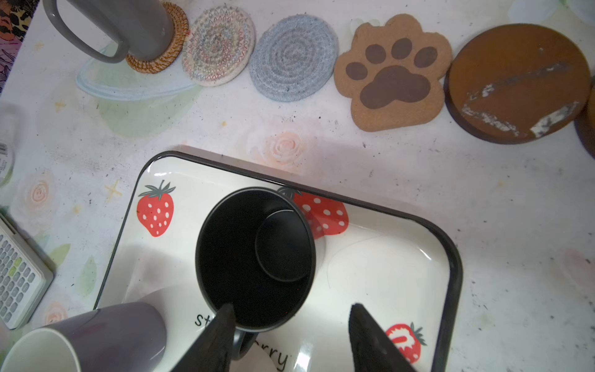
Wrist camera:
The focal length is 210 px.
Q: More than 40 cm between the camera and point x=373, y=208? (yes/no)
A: no
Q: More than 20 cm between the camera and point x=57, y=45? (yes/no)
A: yes
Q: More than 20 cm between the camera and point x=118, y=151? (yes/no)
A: yes
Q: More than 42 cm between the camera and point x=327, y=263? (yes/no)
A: no
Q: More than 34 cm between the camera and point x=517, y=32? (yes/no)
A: no
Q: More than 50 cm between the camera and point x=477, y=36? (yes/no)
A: no
